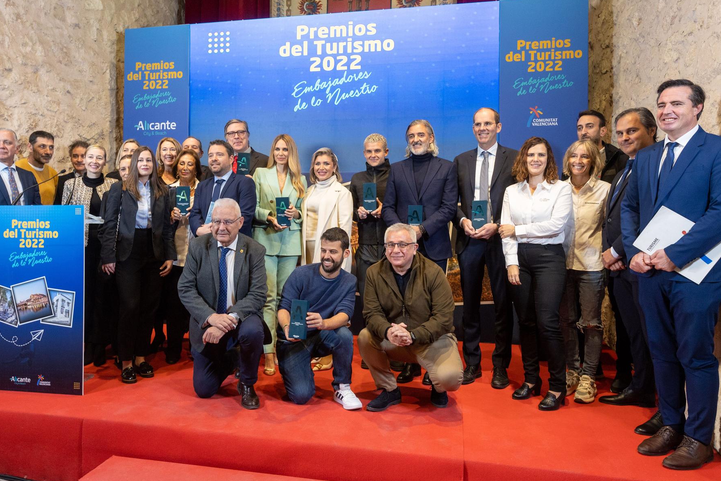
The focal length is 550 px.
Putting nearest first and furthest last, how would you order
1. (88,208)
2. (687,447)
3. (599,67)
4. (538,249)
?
(687,447) → (538,249) → (88,208) → (599,67)

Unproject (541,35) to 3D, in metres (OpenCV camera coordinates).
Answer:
(1.56, -1.77, 4.75)

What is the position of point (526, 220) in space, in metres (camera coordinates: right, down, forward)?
(0.94, -0.11, 3.14)

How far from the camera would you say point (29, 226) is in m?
3.20

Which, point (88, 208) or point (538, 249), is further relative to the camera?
point (88, 208)

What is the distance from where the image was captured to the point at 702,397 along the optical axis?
2.44 meters

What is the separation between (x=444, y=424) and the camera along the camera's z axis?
109 inches

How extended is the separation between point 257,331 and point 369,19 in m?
3.40

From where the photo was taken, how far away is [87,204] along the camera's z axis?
11.9 ft

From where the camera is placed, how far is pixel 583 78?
4.68 metres

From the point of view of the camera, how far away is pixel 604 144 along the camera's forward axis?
369cm

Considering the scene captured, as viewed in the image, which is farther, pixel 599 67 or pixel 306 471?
pixel 599 67

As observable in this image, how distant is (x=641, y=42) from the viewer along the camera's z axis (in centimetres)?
395

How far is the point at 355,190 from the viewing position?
3.81 m

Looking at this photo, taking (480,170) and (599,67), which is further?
(599,67)

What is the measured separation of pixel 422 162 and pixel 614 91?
7.03 ft

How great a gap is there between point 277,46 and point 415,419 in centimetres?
389

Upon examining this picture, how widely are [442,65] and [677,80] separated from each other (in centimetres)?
280

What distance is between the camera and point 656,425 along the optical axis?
107 inches

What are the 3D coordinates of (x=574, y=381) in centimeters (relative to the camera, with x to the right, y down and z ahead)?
(128, 84, 332)

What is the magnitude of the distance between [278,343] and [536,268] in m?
1.51

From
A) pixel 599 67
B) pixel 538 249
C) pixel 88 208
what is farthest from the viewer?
pixel 599 67

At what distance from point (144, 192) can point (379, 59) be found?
2.66 metres
